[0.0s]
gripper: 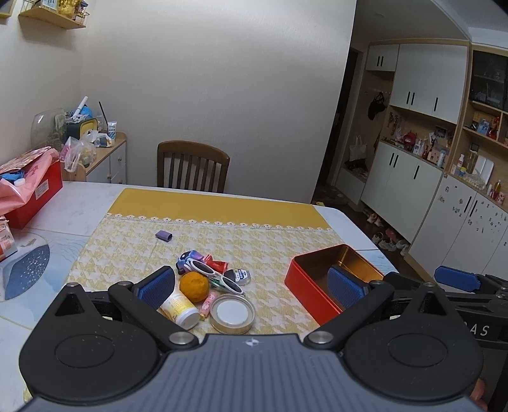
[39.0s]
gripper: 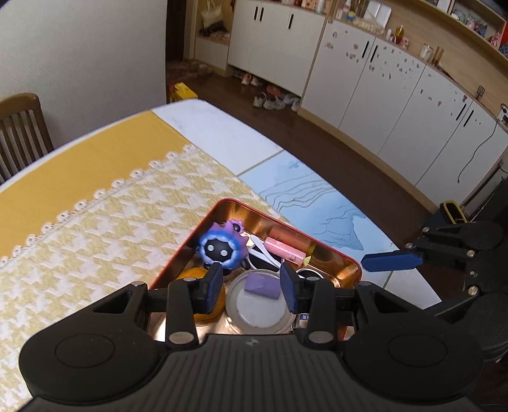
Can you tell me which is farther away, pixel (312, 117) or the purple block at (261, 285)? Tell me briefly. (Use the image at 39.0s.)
pixel (312, 117)
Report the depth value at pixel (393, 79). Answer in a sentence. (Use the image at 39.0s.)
It's 126.6 cm away.
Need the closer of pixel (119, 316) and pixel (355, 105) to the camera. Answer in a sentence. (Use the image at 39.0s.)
Pixel (119, 316) is closest.
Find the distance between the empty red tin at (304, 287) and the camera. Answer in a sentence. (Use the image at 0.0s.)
That's 42.8 cm.
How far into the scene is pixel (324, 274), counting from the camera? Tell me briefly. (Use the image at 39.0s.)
Around 27.8 cm.
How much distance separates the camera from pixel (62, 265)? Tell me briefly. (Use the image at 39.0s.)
Approximately 23.5 cm.
